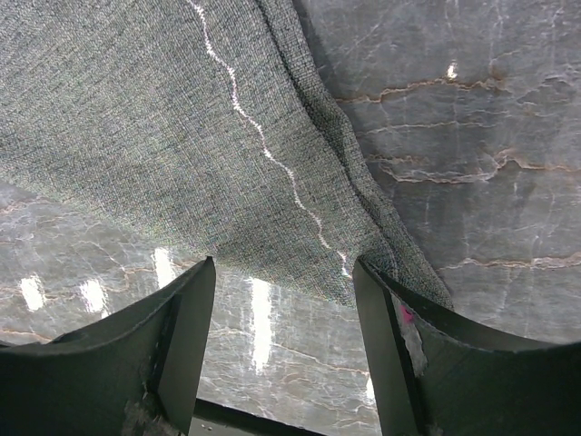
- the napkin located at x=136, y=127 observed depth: 14.6 centimeters
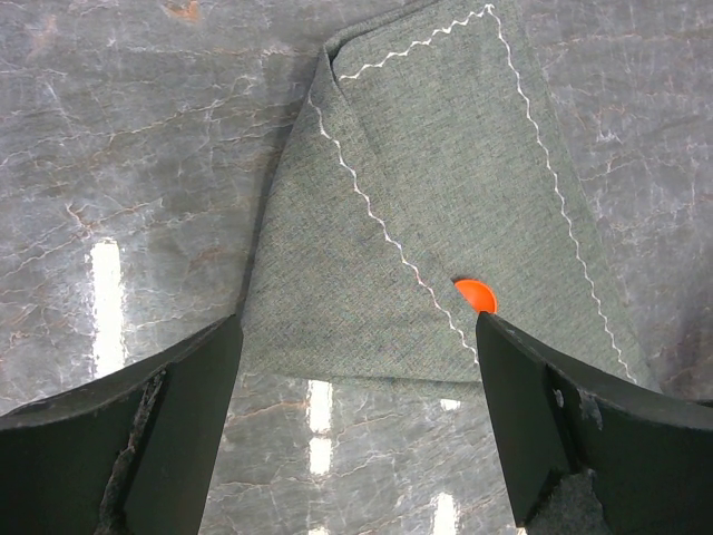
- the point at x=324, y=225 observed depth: 29.3 centimeters
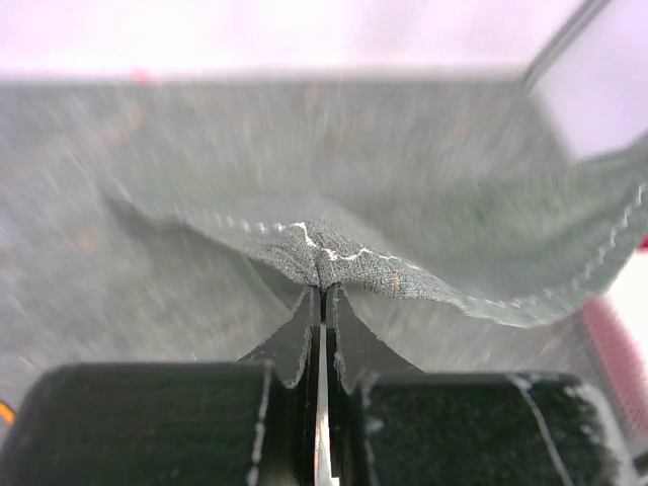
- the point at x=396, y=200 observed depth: 62.2 centimeters
